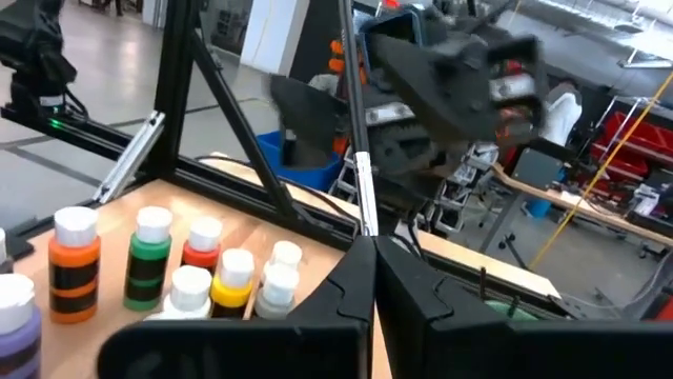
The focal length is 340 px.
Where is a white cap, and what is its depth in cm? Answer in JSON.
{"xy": [76, 219], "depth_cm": 26.0}
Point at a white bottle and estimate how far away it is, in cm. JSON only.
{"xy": [187, 301], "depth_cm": 23.6}
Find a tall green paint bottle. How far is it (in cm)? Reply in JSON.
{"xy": [150, 238], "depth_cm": 29.2}
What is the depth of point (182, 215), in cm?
47.6
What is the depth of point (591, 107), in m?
3.93
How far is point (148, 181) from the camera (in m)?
0.52
